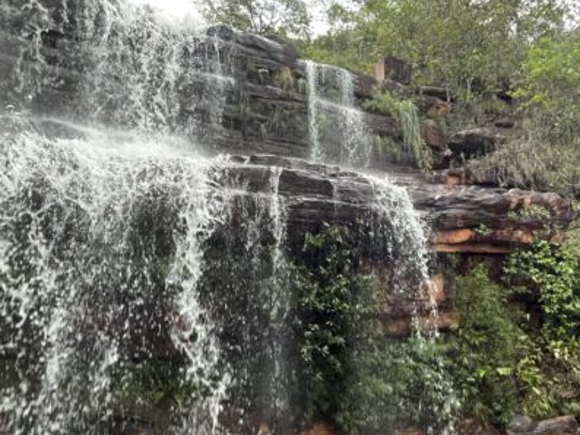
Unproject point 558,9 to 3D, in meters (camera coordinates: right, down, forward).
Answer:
(8.85, -6.75, 14.50)

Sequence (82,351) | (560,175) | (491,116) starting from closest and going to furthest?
(82,351) < (560,175) < (491,116)

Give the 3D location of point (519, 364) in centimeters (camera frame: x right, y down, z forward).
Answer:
(386, 246, 683)

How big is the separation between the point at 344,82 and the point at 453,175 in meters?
4.05

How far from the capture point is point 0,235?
5558 mm

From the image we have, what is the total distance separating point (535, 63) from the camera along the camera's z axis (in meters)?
11.5

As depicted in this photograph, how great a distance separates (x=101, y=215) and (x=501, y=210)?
6593 mm

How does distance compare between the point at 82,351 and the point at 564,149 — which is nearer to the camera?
the point at 82,351

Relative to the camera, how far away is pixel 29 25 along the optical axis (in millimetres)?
9869

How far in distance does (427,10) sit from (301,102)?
267 inches

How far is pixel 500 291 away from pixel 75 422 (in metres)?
6.78

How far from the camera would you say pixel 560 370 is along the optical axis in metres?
6.84

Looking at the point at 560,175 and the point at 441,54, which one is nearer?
the point at 560,175

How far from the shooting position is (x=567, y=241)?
26.2 ft

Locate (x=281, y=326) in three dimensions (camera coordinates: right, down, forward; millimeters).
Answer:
(-89, 1630, 6625)

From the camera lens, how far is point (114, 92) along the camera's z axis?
1035 cm

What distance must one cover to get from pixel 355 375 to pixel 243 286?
2.17 meters

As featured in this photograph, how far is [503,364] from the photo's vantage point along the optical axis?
681 cm

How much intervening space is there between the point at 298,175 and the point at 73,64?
5638 mm

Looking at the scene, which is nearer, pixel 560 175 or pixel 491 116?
pixel 560 175

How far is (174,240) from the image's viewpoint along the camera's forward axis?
6.33 m

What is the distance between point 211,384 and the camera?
6084 millimetres

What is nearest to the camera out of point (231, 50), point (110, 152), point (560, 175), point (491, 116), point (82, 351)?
point (82, 351)
